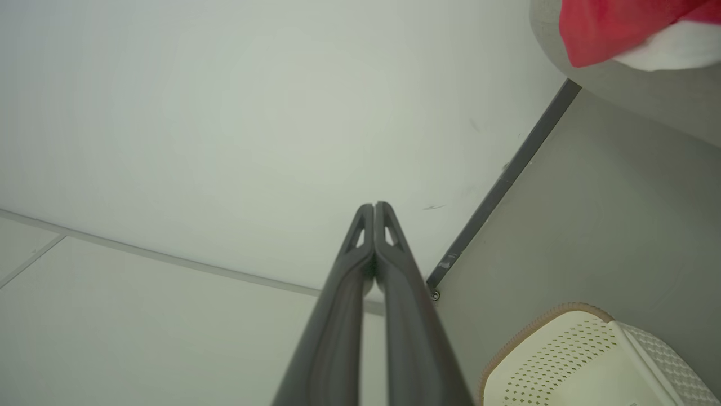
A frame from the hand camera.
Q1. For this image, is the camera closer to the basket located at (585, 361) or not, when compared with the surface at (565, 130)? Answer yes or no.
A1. yes

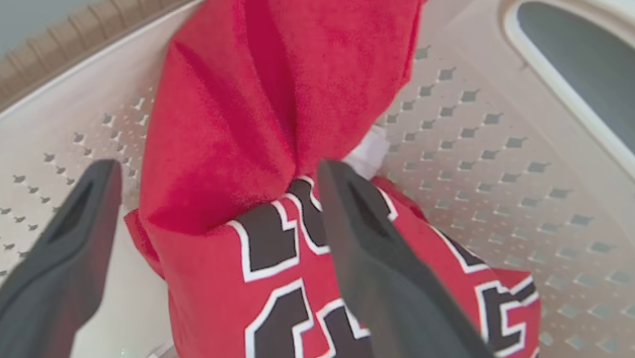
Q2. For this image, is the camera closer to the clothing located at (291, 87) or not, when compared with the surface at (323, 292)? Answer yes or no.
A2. yes

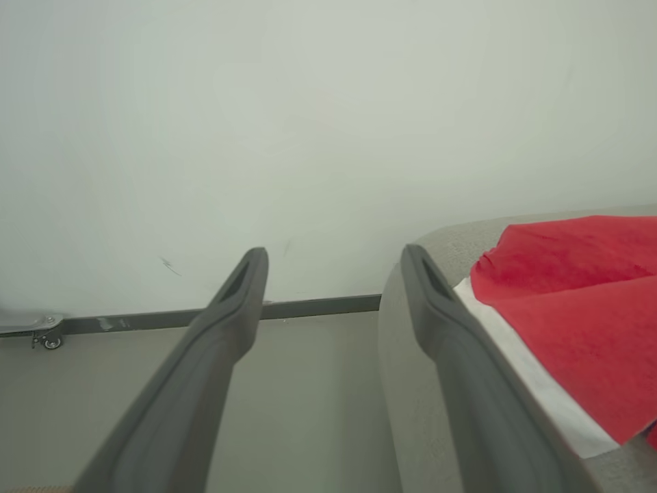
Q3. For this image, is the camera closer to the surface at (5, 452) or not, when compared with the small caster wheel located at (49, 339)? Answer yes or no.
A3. yes

